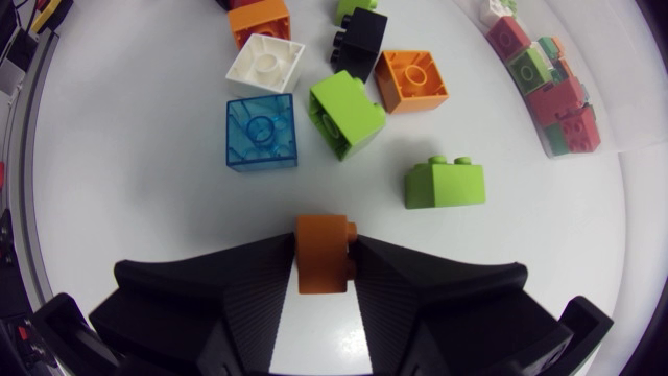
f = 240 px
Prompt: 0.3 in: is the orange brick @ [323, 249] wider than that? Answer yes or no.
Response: Yes.

